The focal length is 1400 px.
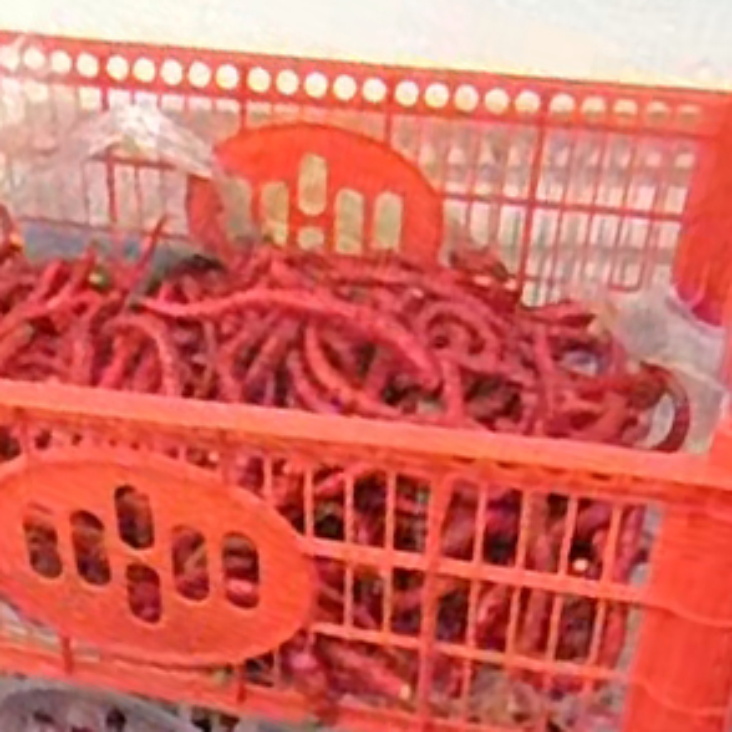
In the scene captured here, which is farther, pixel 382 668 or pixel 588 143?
pixel 588 143

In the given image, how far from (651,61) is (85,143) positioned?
25.3 centimetres

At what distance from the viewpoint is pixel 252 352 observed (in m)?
0.53

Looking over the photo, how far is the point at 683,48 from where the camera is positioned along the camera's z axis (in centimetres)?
61.9

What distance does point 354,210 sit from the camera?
0.67 m

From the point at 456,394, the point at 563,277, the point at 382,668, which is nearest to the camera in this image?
the point at 382,668

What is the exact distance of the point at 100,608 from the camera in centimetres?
48.5

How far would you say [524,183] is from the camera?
677 millimetres

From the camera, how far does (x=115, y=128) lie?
643 millimetres

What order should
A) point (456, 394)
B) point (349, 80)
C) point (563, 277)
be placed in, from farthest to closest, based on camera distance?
point (563, 277), point (349, 80), point (456, 394)

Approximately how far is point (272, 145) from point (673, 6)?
0.18m

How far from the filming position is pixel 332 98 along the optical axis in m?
0.63

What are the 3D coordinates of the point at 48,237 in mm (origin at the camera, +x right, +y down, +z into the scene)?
(-158, -64, 696)

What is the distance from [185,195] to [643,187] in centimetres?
20.9

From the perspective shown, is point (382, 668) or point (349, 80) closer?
point (382, 668)

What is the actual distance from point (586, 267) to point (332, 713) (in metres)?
0.29

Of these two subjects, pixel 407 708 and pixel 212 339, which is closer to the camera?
pixel 407 708

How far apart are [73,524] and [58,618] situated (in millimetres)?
44

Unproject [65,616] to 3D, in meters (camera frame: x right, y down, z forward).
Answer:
(-0.108, 0.089, 0.488)

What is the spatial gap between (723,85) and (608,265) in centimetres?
10.3

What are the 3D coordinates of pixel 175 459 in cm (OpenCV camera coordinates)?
(-6.0, 2.9, 43.4)

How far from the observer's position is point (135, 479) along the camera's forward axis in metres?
0.44

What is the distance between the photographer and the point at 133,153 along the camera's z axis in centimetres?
65.4
